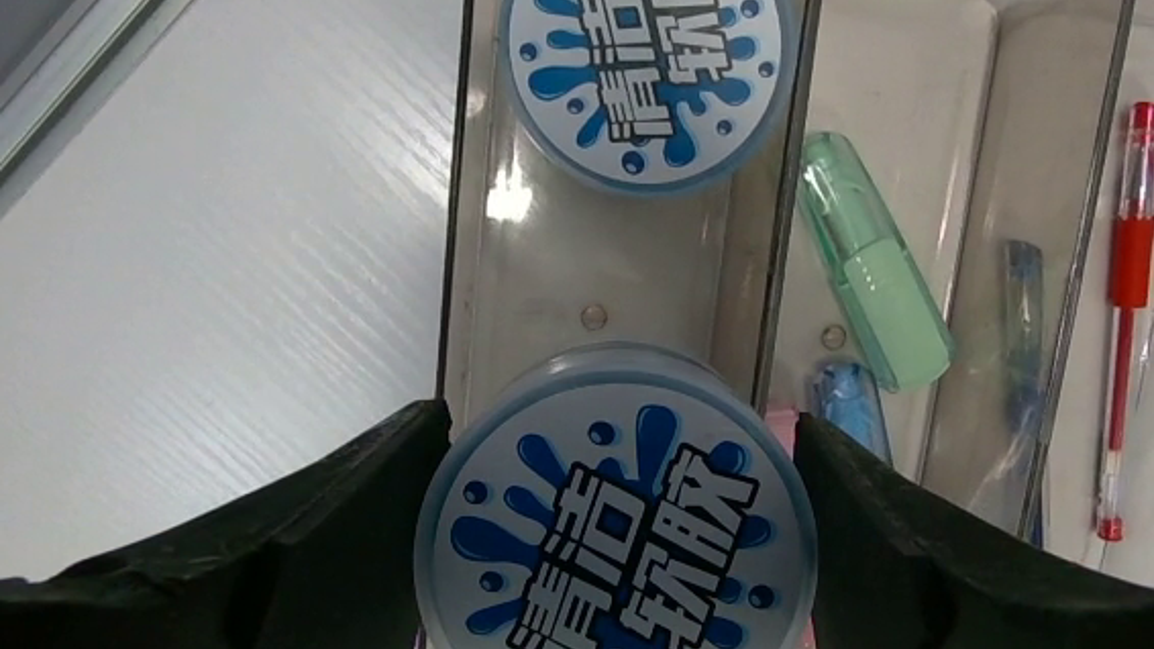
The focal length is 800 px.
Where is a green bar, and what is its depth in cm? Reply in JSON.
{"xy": [871, 262], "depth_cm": 24.8}
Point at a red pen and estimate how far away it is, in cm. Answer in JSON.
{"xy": [1132, 311], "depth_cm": 26.9}
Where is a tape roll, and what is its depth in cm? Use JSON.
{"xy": [616, 554], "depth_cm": 11.3}
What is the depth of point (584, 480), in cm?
11.2
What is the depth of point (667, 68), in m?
0.172
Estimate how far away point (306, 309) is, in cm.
24.3
